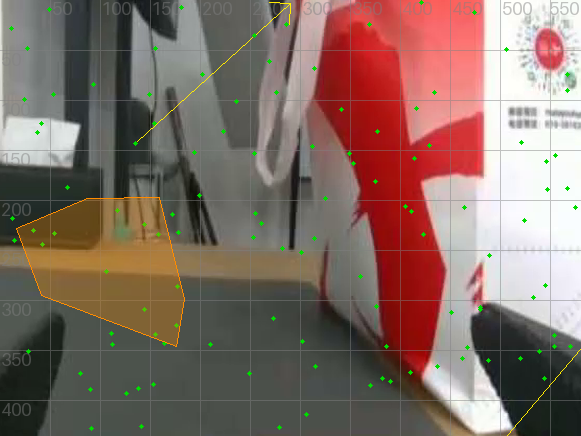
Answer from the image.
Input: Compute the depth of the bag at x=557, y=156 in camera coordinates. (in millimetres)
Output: 350
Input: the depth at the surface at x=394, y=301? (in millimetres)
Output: 385
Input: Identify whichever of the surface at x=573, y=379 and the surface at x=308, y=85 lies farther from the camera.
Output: surface at x=308, y=85
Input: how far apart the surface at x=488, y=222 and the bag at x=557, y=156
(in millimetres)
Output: 54
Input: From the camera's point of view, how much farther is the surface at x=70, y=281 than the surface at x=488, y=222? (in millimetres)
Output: 245
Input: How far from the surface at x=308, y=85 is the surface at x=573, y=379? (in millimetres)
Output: 299
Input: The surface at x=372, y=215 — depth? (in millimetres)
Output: 387
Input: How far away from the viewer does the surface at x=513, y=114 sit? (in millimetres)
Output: 345
